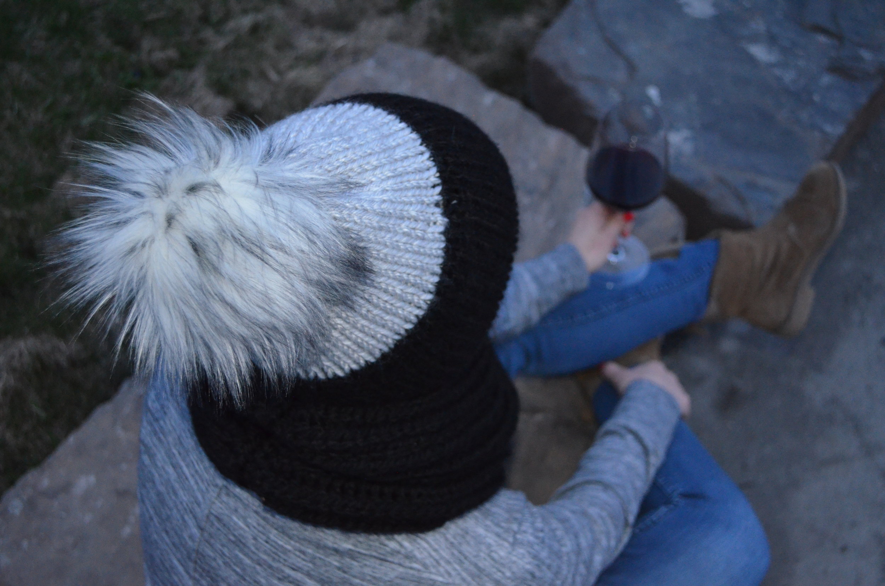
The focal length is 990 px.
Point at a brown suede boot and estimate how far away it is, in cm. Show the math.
Position in the image: (780, 258)
Edges: (737, 316), (840, 173)
Apparent span = √((840 - 737)² + (316 - 173)²) = 176 px
Physical span ≈ 20.4 cm
Distance = focal length × physical span / apparent span = 990 × 20.4 / 176 = 114.8 cm
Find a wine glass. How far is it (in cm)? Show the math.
Position in the image: (627, 179)
Edges: (620, 285), (634, 94)
Apparent span = √((634 - 620)² + (285 - 94)²) = 192 px
Physical span ≈ 19.6 cm
Distance = focal length × physical span / apparent span = 990 × 19.6 / 192 = 101.1 cm
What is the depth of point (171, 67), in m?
1.40
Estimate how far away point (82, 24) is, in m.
1.39
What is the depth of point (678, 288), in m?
1.11
